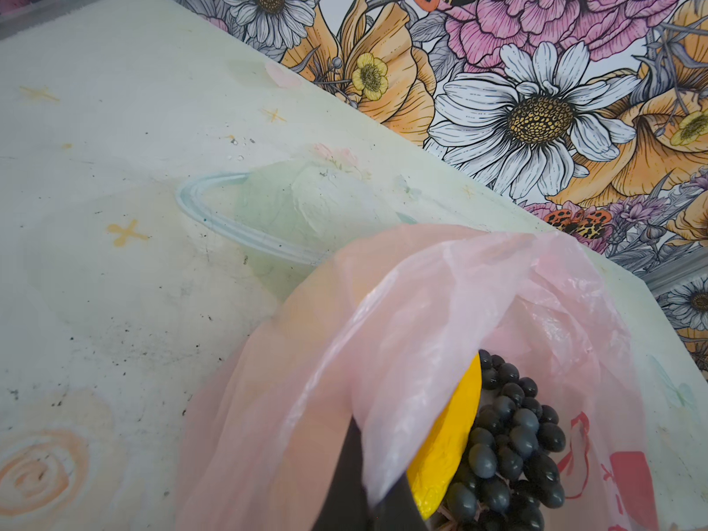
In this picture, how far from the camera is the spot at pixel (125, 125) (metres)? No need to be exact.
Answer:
Estimated at 0.26 m.
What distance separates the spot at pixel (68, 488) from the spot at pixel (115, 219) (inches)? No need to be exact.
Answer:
It comes to 6 in.
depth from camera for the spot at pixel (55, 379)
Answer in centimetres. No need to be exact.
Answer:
Around 17 cm.
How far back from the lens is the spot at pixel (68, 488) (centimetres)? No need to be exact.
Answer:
Roughly 15 cm.
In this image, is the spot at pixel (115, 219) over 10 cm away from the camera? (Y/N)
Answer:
Y.
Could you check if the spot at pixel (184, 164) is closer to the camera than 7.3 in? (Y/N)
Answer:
N.
